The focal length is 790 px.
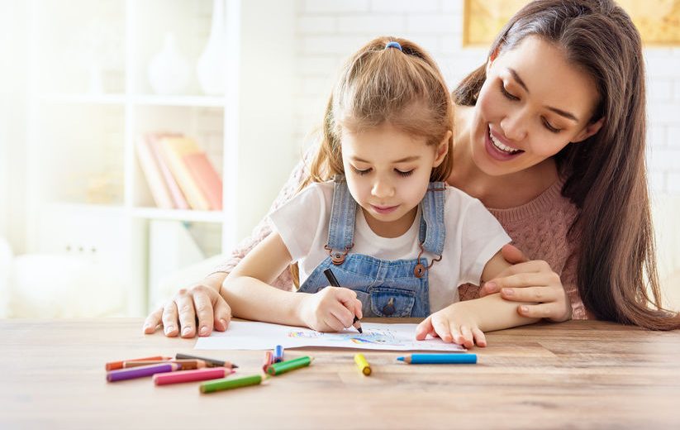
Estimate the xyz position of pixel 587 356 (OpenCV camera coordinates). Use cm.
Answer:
(38, 22, 120)

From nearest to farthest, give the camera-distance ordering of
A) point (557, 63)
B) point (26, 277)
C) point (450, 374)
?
1. point (450, 374)
2. point (557, 63)
3. point (26, 277)

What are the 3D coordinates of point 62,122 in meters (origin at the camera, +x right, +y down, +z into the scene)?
(-1.26, -0.42, 3.58)

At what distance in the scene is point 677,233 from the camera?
2.71m

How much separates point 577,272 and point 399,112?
1.83 ft

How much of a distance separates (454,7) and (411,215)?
6.35 ft

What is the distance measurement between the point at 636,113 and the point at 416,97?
519 mm

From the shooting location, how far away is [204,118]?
362cm

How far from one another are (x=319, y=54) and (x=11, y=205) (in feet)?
5.08

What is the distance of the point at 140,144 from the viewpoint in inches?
132

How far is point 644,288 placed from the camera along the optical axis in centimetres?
160

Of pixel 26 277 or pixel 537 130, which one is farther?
pixel 26 277

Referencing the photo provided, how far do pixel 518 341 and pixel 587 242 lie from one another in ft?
1.50

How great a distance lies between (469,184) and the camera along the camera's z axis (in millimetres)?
1912

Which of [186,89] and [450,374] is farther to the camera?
[186,89]

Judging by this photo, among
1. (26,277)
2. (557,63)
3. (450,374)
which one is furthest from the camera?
(26,277)

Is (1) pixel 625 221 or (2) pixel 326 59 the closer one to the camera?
(1) pixel 625 221

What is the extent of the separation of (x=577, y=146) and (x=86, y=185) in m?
2.48

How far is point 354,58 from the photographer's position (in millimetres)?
1549

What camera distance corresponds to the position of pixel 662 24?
125 inches

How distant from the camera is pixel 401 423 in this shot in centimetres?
86

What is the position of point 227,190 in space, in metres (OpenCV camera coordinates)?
(-0.46, -0.10, 3.25)

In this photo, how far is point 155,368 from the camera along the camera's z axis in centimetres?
101
